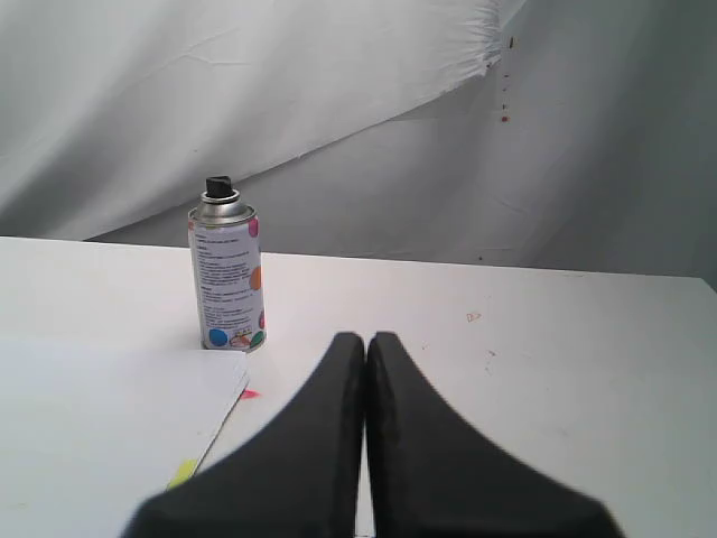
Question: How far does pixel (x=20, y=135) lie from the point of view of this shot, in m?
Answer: Pixel (x=20, y=135) has a depth from the camera of 1.030 metres.

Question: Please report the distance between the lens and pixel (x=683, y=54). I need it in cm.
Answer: Pixel (x=683, y=54) lies at roughly 88.9 centimetres from the camera.

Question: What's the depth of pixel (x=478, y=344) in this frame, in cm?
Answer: From the viewpoint of this photo, pixel (x=478, y=344) is 54.2 centimetres away.

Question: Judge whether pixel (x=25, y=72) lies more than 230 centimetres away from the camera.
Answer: no

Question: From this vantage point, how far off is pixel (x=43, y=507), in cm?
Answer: The depth of pixel (x=43, y=507) is 35.1 centimetres.

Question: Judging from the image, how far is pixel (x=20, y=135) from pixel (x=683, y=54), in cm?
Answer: As the crow flies, pixel (x=20, y=135) to pixel (x=683, y=54) is 115.5 centimetres.

